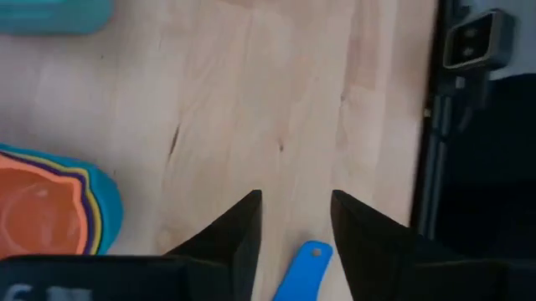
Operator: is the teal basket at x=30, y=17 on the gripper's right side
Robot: no
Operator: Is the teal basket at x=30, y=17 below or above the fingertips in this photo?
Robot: above
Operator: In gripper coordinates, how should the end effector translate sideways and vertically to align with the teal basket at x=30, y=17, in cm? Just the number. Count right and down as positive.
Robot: -15.5, -7.7
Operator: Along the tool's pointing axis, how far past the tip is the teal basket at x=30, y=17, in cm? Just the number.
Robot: 8.4
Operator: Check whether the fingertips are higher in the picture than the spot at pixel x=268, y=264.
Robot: yes
